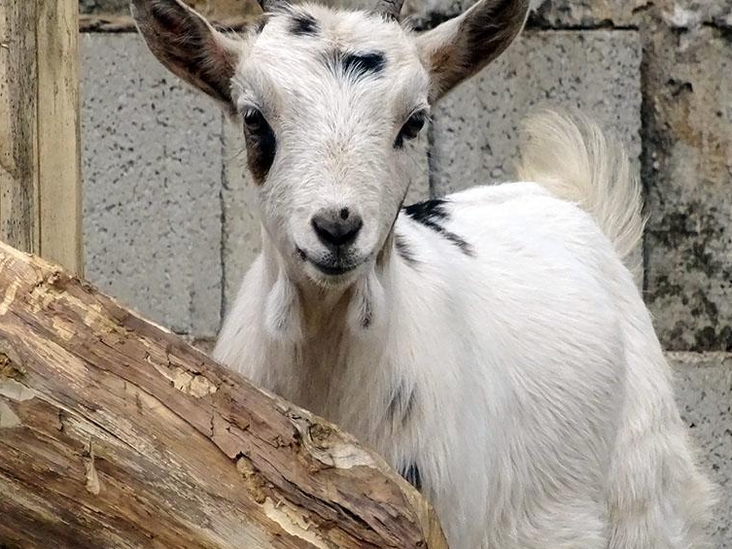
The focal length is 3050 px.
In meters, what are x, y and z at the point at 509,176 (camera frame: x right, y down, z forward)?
(0.54, -0.37, 11.54)

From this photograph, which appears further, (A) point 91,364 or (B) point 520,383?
(B) point 520,383

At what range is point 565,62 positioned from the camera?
11.4 metres

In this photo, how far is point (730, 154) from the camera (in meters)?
11.7

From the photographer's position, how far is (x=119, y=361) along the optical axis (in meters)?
5.48

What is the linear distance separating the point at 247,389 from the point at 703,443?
6.12 metres

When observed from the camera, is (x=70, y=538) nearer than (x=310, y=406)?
Yes

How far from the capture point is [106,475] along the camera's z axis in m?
5.44

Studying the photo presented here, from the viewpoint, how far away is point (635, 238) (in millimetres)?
10606

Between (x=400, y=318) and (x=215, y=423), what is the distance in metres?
1.90

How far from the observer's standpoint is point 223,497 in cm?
535

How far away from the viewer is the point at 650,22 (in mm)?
11632

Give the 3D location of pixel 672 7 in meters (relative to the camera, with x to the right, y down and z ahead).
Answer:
(1.17, -1.02, 11.63)

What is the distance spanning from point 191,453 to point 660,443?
4099 mm

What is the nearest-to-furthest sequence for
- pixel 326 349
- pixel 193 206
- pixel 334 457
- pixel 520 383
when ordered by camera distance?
pixel 334 457, pixel 326 349, pixel 520 383, pixel 193 206

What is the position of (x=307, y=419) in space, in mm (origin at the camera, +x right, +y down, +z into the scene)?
(-105, 260, 5471)

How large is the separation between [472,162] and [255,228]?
3.11ft

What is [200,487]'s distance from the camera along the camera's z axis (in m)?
5.36

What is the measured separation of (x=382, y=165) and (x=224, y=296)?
455 cm

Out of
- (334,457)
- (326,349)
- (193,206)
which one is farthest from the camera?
(193,206)

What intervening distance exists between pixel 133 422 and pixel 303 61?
1.53 m

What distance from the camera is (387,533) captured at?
519 centimetres

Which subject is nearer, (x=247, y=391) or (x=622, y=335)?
(x=247, y=391)
